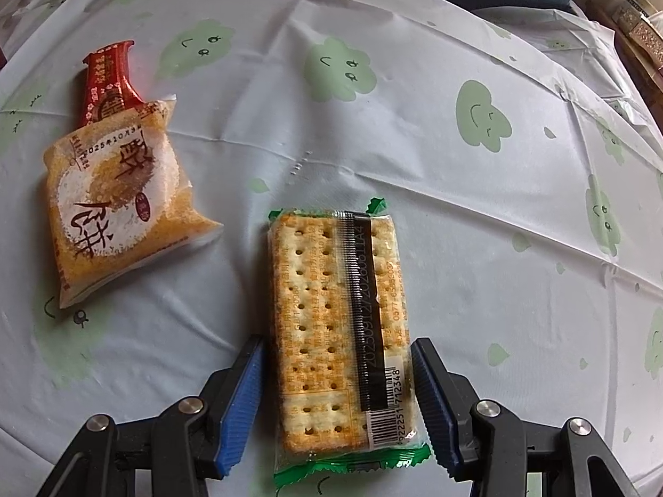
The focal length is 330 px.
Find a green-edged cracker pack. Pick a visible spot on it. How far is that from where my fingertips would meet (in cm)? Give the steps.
Where the fingertips would meet: pixel (340, 348), depth ≈ 12.9 cm
Green-edged cracker pack: pixel (336, 328), depth ≈ 10.9 cm
Ahead = object depth - fingertip depth = 10.9 - 12.9 = -2.0 cm
Right of the fingertips ≈ -0.2 cm
Down from the fingertips ≈ -1.3 cm
Straight-line distance = √(ahead² + right² + down²) = √((-2.0)² + (-0.2)² + (-1.3)²) = 2.4 cm
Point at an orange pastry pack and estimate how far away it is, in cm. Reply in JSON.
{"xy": [117, 205], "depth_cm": 9.9}
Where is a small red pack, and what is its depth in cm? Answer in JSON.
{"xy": [109, 83], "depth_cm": 12.3}
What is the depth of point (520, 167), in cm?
17.8
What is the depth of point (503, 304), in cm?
14.4
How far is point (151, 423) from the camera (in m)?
0.070
